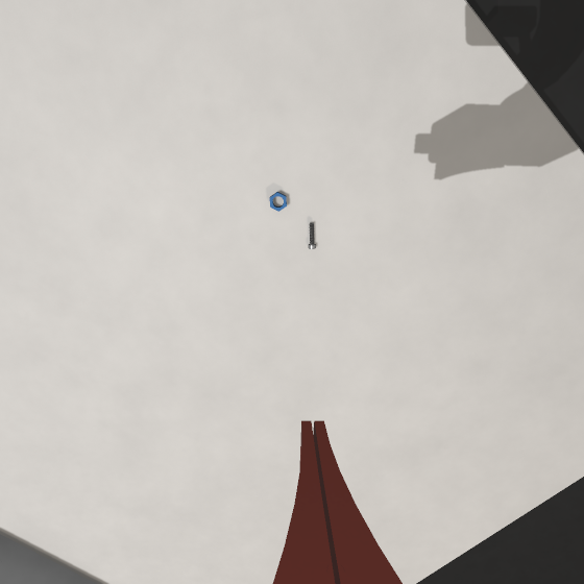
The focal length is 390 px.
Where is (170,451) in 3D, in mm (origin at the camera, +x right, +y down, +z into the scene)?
(-157, 206, 501)

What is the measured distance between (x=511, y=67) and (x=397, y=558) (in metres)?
0.642

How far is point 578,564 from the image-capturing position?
1.534m

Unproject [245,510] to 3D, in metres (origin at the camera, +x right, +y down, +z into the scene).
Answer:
(-0.065, 0.305, 0.540)

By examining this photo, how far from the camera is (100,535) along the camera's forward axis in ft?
1.830

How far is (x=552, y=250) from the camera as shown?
405 mm

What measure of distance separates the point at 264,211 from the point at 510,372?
345 mm

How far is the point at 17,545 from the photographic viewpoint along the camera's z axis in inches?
22.07

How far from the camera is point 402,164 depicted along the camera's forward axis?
37.3 cm

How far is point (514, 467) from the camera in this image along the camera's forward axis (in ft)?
1.683

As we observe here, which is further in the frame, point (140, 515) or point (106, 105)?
point (140, 515)

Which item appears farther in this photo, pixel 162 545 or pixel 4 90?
pixel 162 545

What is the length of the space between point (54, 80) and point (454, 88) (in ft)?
1.179

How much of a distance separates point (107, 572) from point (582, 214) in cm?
78.7

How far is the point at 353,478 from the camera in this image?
1.703ft

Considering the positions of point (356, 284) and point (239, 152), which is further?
point (356, 284)

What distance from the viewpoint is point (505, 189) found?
382mm
